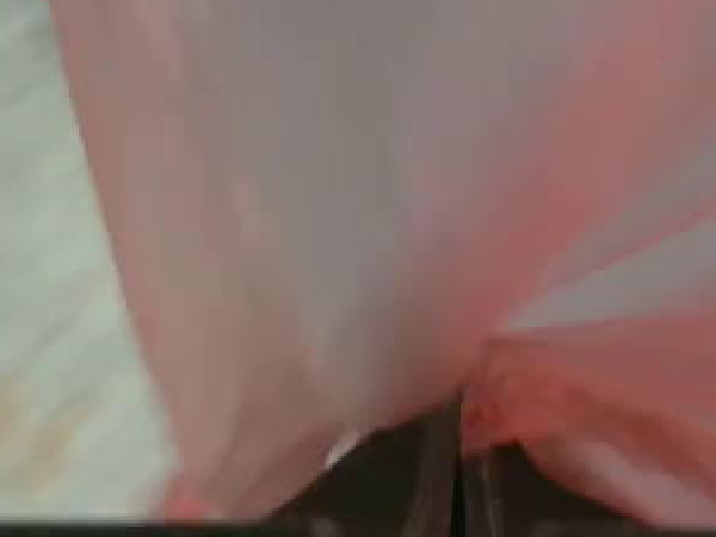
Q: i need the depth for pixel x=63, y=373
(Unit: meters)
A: 0.582 meters
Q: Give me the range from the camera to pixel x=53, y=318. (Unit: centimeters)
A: 59.4 centimeters
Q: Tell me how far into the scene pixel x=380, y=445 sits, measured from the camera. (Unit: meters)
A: 0.102 meters
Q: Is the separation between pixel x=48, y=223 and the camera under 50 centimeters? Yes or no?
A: No
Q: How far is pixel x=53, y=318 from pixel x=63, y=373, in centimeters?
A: 3.5 centimeters
